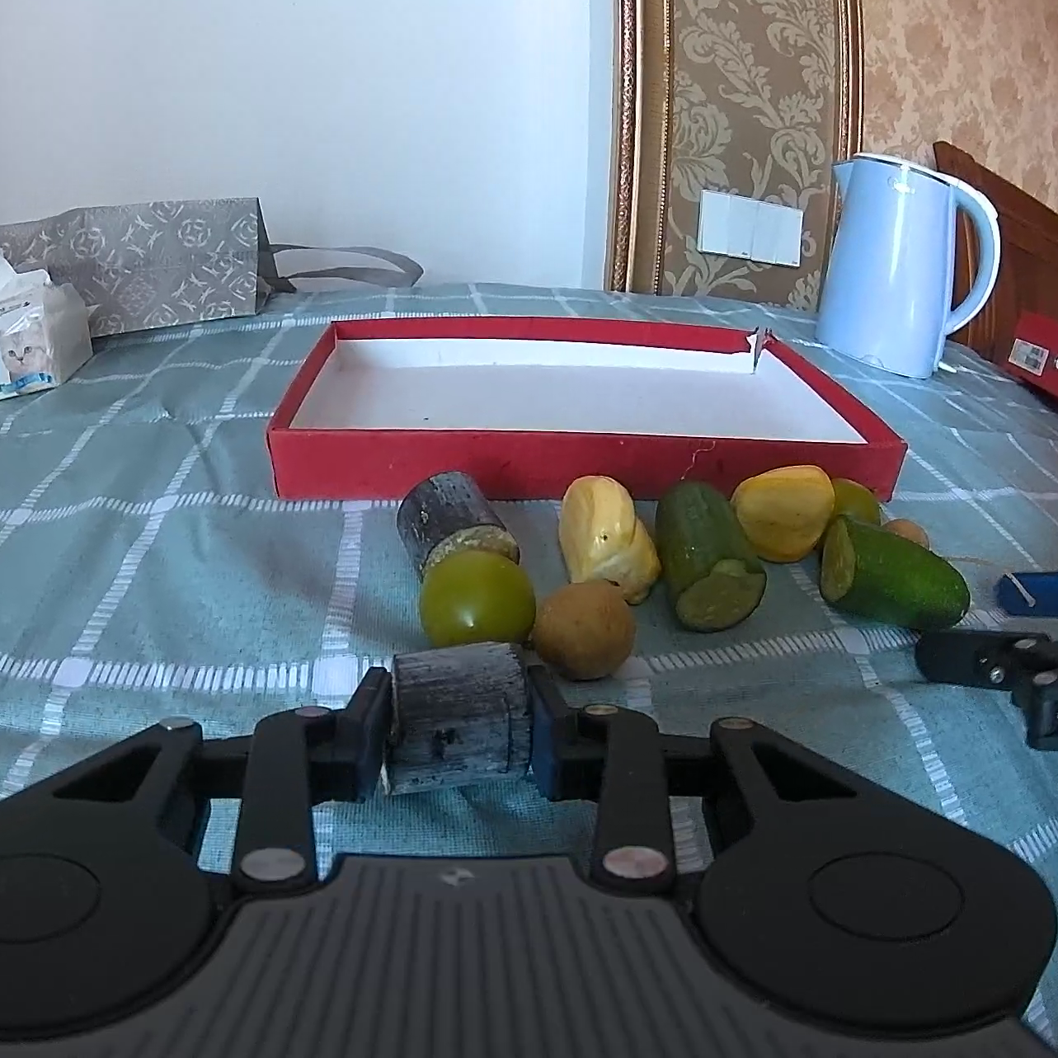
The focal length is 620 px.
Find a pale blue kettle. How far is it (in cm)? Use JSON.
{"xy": [891, 258], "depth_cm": 47.0}
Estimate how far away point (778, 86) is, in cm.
60.5
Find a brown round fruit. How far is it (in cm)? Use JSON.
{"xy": [583, 629], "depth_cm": 16.9}
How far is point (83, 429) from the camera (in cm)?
33.7
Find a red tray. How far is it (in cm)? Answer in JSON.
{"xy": [544, 460], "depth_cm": 25.1}
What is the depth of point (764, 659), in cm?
18.3
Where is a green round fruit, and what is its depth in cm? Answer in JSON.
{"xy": [477, 598], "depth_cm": 17.0}
